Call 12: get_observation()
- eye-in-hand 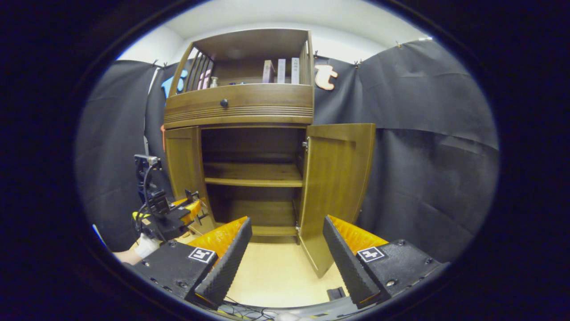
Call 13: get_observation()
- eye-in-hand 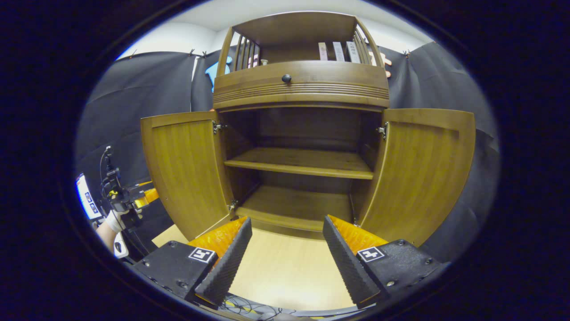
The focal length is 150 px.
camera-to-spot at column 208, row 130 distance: 0.43 m
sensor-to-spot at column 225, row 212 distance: 0.57 m
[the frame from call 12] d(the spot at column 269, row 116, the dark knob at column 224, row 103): 0.15 m
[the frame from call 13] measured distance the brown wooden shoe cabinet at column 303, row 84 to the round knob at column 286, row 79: 0.05 m
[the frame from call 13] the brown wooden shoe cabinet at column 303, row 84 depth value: 0.33 m
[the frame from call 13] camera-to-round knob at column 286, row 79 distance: 0.32 m
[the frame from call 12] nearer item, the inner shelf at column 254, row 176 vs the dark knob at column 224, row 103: the dark knob
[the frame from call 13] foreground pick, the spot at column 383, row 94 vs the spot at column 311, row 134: the spot at column 383, row 94
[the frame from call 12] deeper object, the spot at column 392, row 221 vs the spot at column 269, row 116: the spot at column 392, row 221
